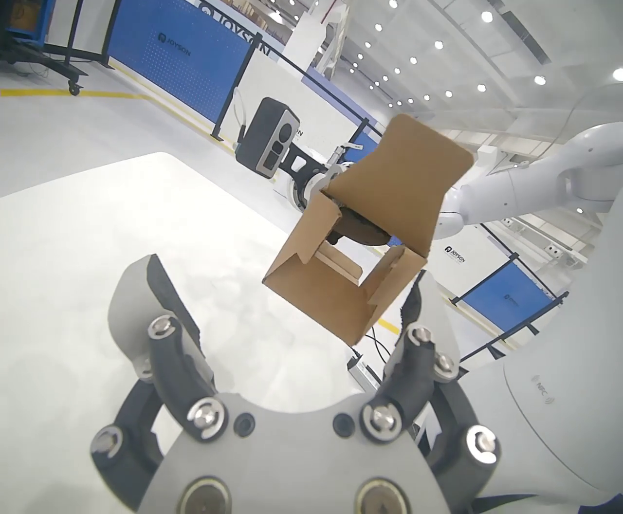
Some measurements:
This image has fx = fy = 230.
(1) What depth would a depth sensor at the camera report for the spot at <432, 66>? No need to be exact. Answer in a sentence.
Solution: The spot at <432, 66> sits about 4.6 meters away.
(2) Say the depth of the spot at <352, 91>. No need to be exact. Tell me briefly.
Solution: Around 5.8 meters.
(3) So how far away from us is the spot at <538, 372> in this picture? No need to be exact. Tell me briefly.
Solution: Looks like 0.3 meters.
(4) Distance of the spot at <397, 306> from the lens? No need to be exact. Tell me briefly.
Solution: 2.4 meters.
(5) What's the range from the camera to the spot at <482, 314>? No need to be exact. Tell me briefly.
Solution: Roughly 3.7 meters from the viewpoint.
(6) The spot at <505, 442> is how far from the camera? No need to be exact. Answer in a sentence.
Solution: It's about 0.3 meters away.
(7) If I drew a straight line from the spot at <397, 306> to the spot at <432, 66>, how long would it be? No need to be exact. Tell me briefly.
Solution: Straight line: 5.4 meters.
